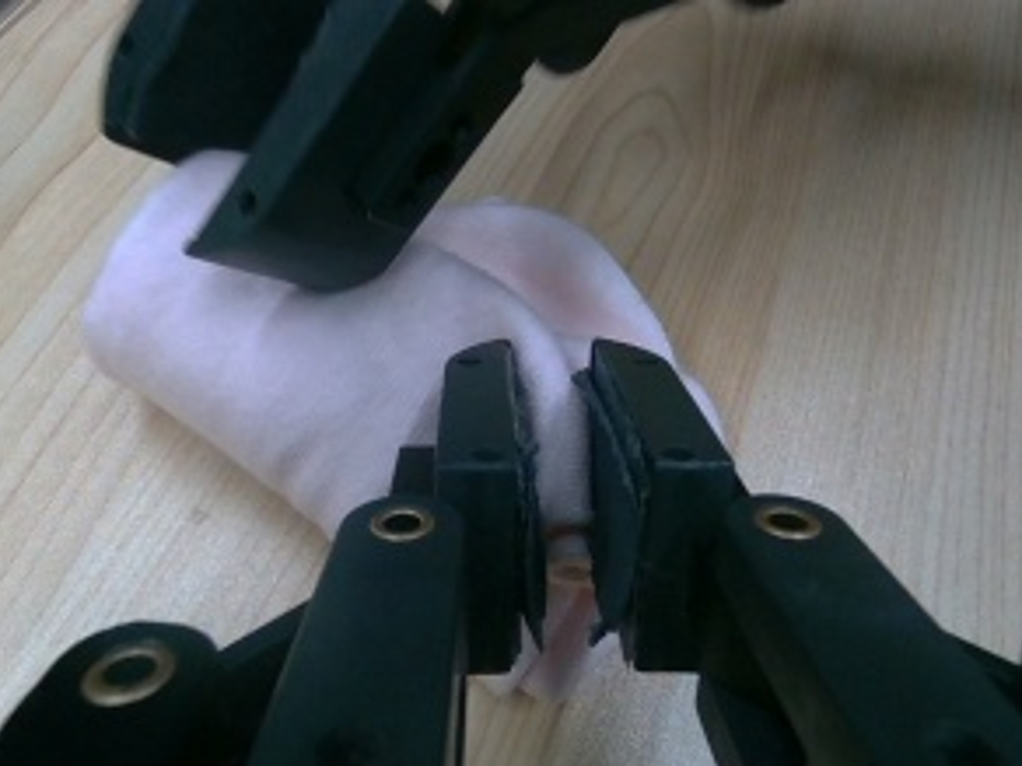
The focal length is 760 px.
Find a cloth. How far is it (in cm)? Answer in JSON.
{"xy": [292, 372], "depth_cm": 9.7}
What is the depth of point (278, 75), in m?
0.102
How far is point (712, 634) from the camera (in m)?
0.072
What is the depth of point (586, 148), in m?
0.164
